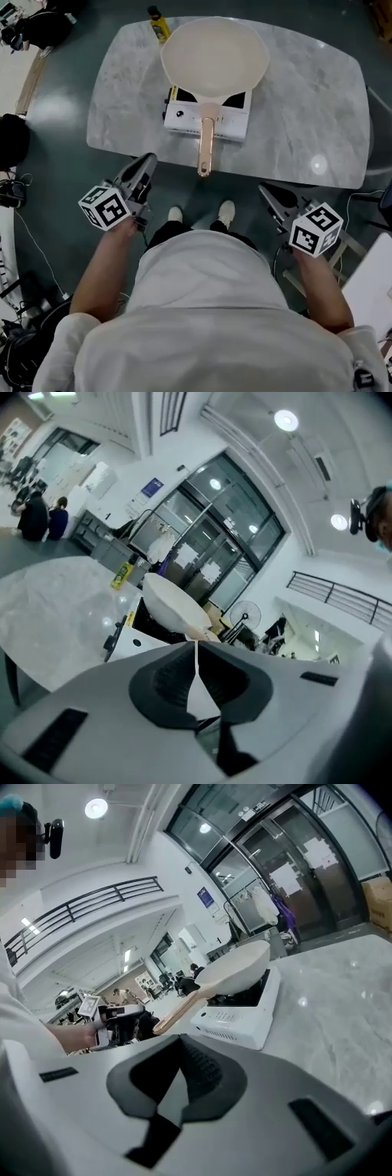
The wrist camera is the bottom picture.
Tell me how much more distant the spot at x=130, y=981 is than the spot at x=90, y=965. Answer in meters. Depth difference is 1.88 metres.
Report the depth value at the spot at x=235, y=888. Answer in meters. Maybe 2.24 metres.
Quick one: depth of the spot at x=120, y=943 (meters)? Estimated at 3.29 metres.
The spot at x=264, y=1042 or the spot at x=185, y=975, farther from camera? The spot at x=185, y=975 is the more distant one.
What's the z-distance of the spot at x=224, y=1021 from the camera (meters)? 0.33 metres or so.
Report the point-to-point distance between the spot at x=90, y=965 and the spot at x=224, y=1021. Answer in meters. I get 4.43 metres.
